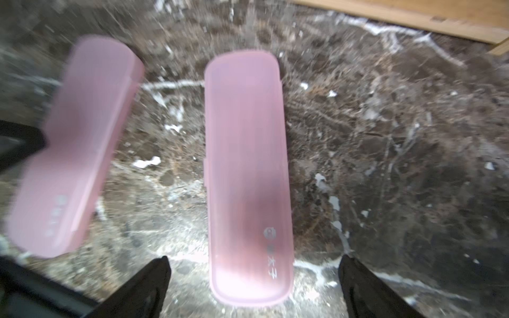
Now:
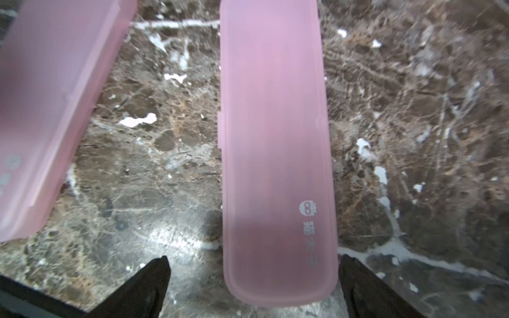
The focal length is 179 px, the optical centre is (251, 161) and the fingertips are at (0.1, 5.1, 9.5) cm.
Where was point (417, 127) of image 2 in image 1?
[365, 163]
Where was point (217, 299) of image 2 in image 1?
[207, 300]
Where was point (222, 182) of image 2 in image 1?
[208, 212]
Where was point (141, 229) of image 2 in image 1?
[151, 246]
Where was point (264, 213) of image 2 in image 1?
[237, 236]
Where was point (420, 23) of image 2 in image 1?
[369, 74]
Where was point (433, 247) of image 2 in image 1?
[376, 261]
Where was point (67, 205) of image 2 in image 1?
[98, 228]
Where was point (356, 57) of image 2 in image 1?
[315, 105]
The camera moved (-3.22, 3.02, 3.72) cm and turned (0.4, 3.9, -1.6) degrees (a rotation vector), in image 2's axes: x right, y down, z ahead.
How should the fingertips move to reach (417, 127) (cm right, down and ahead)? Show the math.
Same point in image 1: (365, 163)
Lens distortion: small
With the camera's turn undone = (365, 163) rotated by (-0.4, -3.9, 1.6) degrees = (348, 167)
Parallax in x = 348 - 417 = -69 px
Pixels from centre = 348 - 251 = 97 px
Depth = (focal length × move right - pixels from centre × move ahead) / parallax = (179 × (-3.22) - 97 × 3.72) / (-69) = (-576.38 - 360.84) / (-69) = -937.22 / (-69) = 13.6 cm
Right of the camera ≈ 12.7 cm
Down from the camera ≈ -2.4 cm
Offset = (right, down, depth) - fingertips = (12.7, -2.4, 13.6) - (0.1, 5.1, 9.5) = (12.6, -7.5, 4.1) cm
Between the fingers? no
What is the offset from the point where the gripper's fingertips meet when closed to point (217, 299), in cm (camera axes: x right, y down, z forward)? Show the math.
Same point in image 1: (207, 300)
Lens distortion: small
With the camera's turn undone = (207, 300) rotated by (-0.4, -3.9, 1.6) degrees = (190, 303)
Parallax in x = 190 - 217 = -27 px
Pixels from centre = 190 - 251 = -61 px
Depth = (focal length × move right - pixels from centre × move ahead) / parallax = (179 × (-3.22) - (-61) × 3.72) / (-27) = (-576.38 - (-226.92)) / (-27) = -349.46 / (-27) = 12.9 cm
Right of the camera ≈ -2.5 cm
Down from the camera ≈ 9.3 cm
Offset = (right, down, depth) - fingertips = (-2.5, 9.3, 12.9) - (0.1, 5.1, 9.5) = (-2.6, 4.2, 3.4) cm
Between the fingers? no
